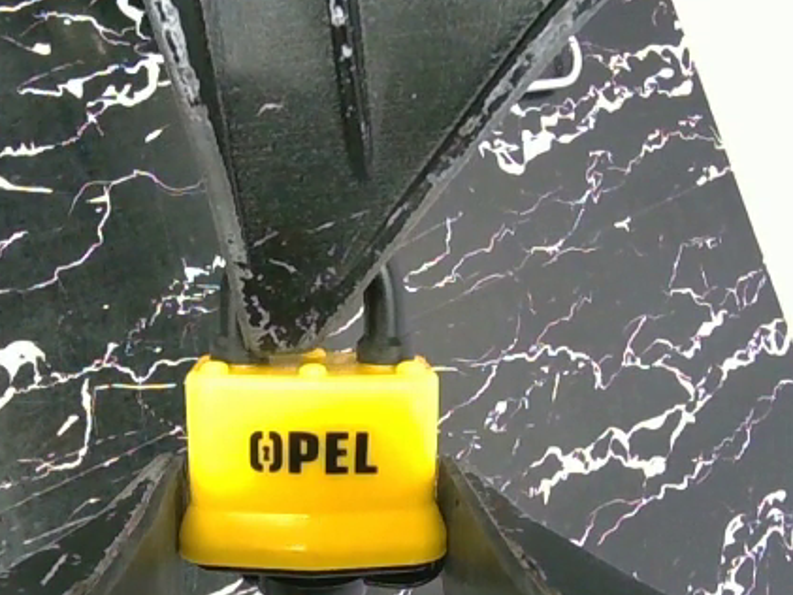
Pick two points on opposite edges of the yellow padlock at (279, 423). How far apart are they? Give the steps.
Physical size ≈ 4.3 cm
Edge pixels: (187, 420), (438, 429)
Size in the image = √((438 − 187)² + (429 − 420)²) = 251 px
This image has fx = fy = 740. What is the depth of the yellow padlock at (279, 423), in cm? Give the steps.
Distance = focal length × physical size / size in the image = 740 × 4.3 / 251 = 12.7 cm
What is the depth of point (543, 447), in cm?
43.7
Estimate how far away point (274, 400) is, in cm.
12.5
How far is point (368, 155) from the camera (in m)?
0.108
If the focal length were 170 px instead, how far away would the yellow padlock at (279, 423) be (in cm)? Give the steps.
Distance = focal length × physical size / size in the image = 170 × 4.3 / 251 = 2.9 cm
